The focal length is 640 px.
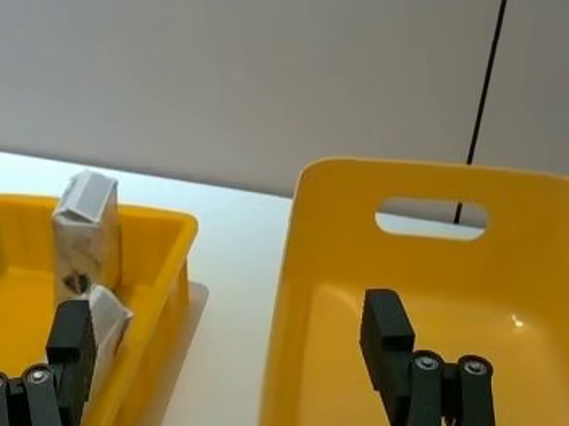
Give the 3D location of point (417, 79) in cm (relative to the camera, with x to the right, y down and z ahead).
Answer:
(11.8, -12.0, 59.1)

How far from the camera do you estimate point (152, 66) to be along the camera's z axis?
2.065 ft

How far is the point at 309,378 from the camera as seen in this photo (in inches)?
17.68

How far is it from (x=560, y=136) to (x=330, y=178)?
239 millimetres

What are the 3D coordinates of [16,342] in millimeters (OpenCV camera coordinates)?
(-196, 96, 444)

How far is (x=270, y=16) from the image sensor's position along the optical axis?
1.917ft

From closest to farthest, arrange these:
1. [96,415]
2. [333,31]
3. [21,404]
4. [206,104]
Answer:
1. [21,404]
2. [96,415]
3. [333,31]
4. [206,104]

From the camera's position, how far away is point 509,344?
0.495 metres

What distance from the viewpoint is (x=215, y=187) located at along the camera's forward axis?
665mm

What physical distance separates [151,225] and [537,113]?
1.156 feet

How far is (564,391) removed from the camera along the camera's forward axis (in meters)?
0.450

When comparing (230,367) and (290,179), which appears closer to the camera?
(230,367)

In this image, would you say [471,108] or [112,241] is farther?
[471,108]

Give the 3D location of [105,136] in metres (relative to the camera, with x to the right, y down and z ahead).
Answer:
(-0.196, -0.085, 0.680)

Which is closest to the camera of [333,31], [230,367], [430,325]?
[230,367]

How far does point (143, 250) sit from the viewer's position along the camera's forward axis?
1.618ft

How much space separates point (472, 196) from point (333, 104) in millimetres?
184

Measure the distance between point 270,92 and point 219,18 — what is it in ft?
0.281

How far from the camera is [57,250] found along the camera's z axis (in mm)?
412

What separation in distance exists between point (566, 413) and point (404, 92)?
30.0cm

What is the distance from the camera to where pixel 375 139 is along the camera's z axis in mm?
626

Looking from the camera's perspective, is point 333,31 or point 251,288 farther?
point 333,31

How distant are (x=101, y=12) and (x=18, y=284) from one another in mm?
282
